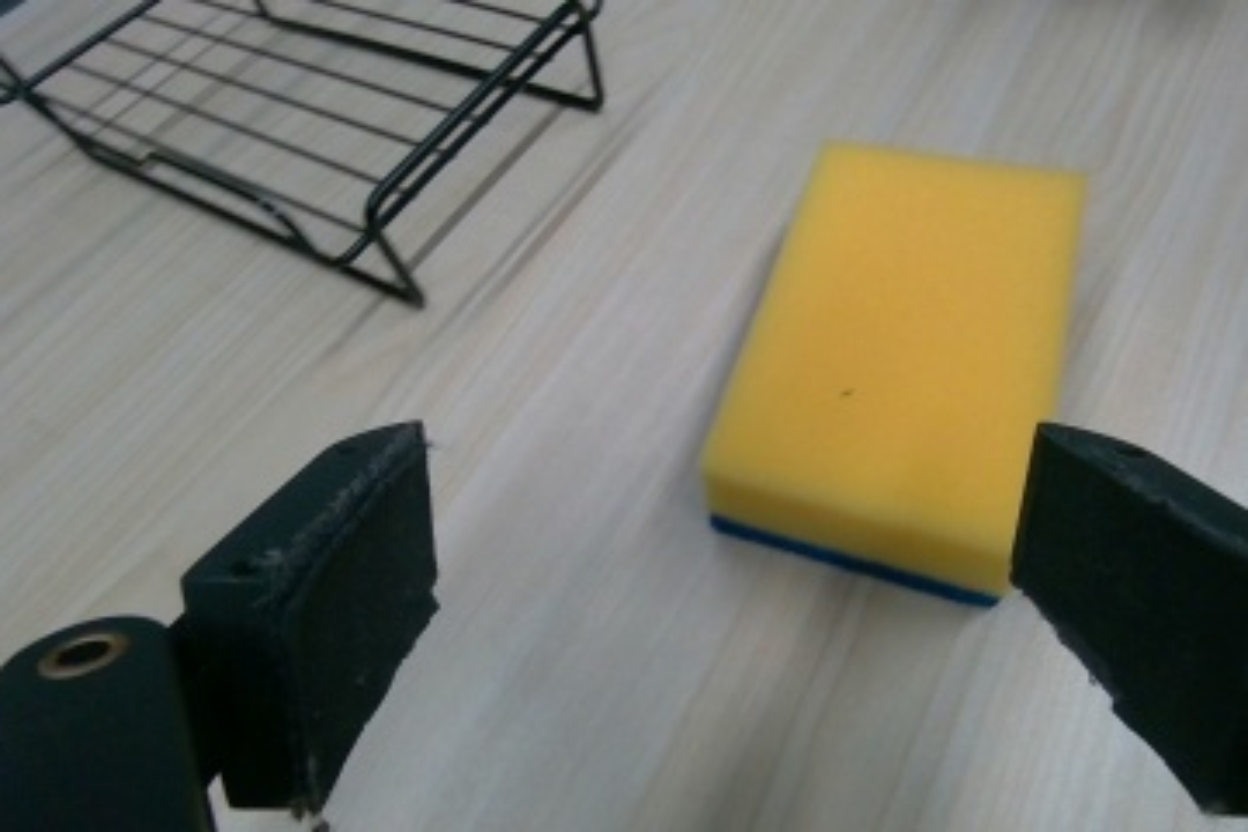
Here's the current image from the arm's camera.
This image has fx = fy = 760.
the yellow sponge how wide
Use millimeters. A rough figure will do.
68
